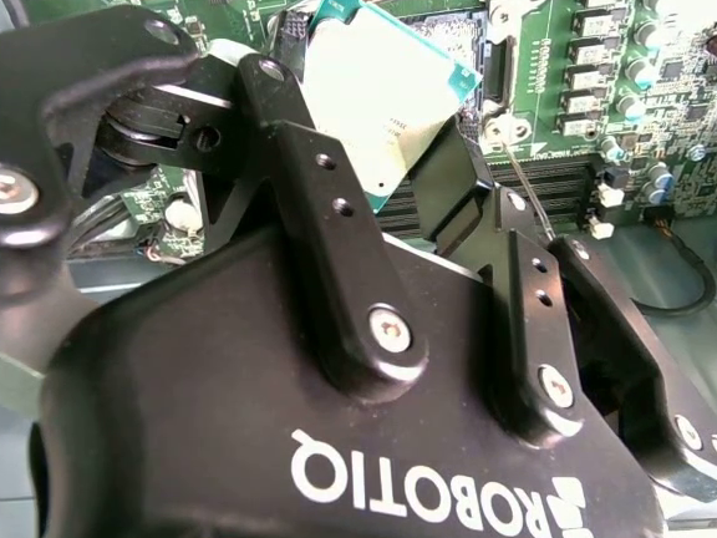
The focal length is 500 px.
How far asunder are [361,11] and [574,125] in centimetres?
11.7

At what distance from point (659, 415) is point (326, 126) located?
0.12 m

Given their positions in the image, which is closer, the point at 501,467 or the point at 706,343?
the point at 501,467

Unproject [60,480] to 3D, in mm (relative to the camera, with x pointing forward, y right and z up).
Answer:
(53, -32, -23)

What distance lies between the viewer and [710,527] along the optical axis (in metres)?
0.16

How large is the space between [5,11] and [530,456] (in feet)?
0.77

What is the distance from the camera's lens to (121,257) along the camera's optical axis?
28.7 cm

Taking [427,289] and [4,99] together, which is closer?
[4,99]

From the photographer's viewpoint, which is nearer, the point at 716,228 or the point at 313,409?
the point at 313,409

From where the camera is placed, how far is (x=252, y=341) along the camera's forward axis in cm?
6.7

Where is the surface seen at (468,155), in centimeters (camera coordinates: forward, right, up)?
(14.5, 3.2, 3.3)

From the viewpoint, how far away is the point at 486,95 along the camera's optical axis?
0.20 metres

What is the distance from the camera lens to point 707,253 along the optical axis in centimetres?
23.7

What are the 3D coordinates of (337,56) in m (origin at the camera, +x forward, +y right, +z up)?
(0.142, -0.006, 0.061)

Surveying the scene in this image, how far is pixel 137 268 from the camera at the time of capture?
0.924 ft

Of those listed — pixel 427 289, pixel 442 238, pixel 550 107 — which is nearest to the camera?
pixel 427 289

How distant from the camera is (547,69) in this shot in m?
0.20

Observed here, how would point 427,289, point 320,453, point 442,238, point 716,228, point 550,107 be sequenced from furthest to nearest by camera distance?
point 716,228
point 550,107
point 442,238
point 427,289
point 320,453

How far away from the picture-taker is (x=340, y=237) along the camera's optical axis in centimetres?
8.0

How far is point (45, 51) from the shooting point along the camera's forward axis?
0.08 meters

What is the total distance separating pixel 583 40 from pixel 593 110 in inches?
1.25
